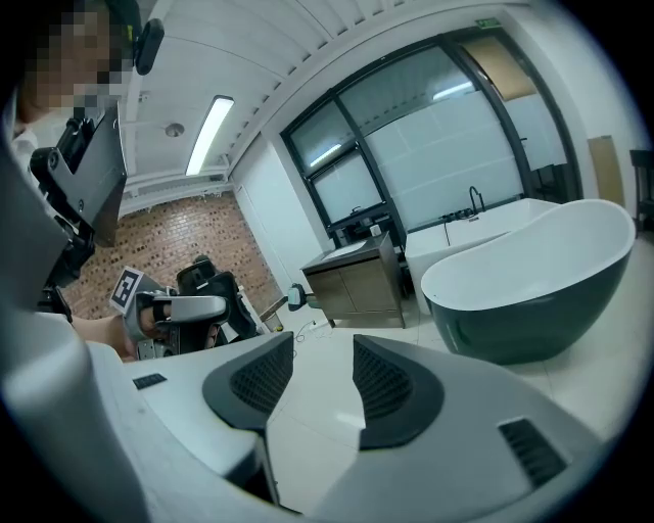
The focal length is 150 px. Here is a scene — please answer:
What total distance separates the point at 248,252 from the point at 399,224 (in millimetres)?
2390

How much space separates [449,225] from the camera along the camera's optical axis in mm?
1281

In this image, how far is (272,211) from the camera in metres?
2.192

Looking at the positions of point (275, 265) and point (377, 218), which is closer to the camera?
point (377, 218)

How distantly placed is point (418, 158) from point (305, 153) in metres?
1.477

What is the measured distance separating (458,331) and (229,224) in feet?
9.968

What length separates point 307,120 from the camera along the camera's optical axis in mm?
1688

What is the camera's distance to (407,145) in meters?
1.297

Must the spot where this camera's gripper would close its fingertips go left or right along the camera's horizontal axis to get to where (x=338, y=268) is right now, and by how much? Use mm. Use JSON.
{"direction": "right", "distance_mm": 131}

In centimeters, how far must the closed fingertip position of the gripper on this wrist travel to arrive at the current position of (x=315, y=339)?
159.0

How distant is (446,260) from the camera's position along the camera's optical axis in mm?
830

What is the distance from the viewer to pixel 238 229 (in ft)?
8.196

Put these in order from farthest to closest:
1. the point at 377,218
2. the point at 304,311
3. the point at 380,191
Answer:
1. the point at 304,311
2. the point at 377,218
3. the point at 380,191

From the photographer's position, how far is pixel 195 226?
1927 millimetres

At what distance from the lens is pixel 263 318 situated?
247.0cm

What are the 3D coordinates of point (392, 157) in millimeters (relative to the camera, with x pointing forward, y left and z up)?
(1428, -768, 1128)

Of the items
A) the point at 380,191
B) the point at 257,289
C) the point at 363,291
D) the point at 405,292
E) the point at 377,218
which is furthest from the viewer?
the point at 257,289

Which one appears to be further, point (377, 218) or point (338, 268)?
point (377, 218)

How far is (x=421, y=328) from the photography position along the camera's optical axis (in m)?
1.028

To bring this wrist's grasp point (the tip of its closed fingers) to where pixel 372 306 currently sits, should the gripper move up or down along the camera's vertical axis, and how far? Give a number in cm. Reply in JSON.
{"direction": "down", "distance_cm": 32.5}

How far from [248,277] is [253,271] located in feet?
0.486

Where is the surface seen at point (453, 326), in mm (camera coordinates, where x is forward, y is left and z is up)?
(551, -596, -303)

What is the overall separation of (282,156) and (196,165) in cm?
110.5

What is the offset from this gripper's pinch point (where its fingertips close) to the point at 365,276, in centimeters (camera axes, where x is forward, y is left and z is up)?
(100.8, -32.0, -6.5)

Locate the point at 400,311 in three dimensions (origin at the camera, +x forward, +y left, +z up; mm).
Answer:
(1098, -600, -396)

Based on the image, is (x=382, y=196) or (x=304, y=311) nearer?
(x=382, y=196)

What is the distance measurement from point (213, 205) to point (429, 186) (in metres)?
3.095
